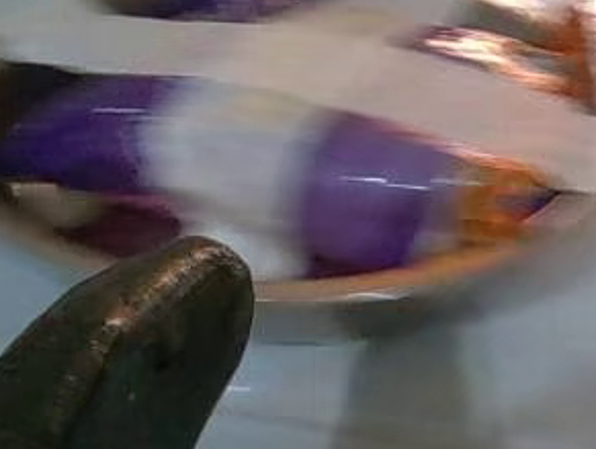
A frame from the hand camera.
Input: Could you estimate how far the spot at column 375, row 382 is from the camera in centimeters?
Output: ~16.6 centimeters.
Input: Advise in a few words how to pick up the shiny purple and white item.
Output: Grip its middle gently, without crushing.
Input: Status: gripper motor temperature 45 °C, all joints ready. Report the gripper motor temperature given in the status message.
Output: 45 °C
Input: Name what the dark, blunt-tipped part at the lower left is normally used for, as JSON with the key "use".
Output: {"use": "gripping and holding objects"}
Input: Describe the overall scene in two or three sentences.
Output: A blurry close-up shows a shiny purple and white item with an orange, twisted-looking end, resting in or against a pale, curved-rimmed container. A dark, worn gripper finger reaches in from the lower left. More shiny purple and orange items are partly visible along the top, and the surface below is pale and slightly reflective.
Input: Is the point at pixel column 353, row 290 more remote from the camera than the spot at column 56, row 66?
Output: No.
